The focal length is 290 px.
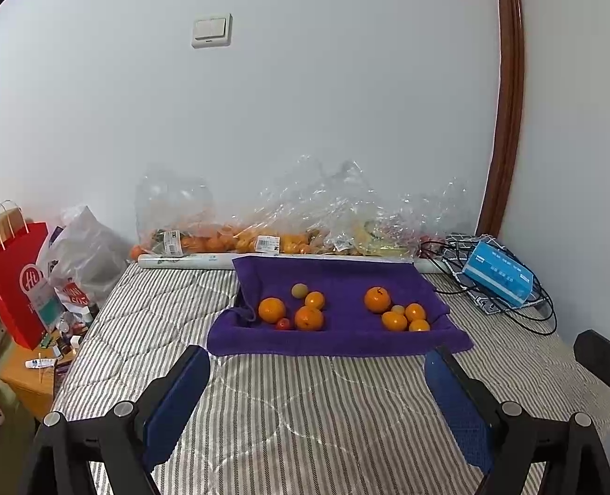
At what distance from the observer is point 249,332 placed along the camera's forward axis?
1.194 ft

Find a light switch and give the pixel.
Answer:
[211,31]

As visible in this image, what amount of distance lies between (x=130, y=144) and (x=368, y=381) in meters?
0.70

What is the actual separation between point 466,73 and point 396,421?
0.81 meters

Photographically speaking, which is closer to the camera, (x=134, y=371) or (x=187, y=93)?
(x=134, y=371)

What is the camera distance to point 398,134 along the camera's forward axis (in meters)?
0.65

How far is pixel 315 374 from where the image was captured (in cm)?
34.7

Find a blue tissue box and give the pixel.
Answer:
[499, 276]

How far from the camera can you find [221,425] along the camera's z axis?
266mm

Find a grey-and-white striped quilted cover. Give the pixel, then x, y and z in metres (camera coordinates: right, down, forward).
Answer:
(304,422), at (-0.003, 0.195, 0.280)

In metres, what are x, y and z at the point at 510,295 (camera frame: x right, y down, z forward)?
(0.424, 0.092, 0.477)

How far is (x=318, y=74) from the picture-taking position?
567 mm

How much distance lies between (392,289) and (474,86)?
615 mm

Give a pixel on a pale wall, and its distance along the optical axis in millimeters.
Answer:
(322,109), 606 millimeters

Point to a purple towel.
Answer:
(341, 315)

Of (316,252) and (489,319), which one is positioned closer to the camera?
(489,319)

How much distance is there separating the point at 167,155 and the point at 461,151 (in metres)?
0.76

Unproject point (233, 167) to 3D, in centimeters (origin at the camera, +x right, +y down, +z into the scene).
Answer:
(-16.5, -18.7, 63.6)

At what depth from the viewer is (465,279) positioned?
0.54m

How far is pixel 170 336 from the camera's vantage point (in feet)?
1.27

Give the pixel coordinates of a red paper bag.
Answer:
[14, 282]

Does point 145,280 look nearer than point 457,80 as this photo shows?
Yes

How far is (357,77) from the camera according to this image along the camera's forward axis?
0.58 m
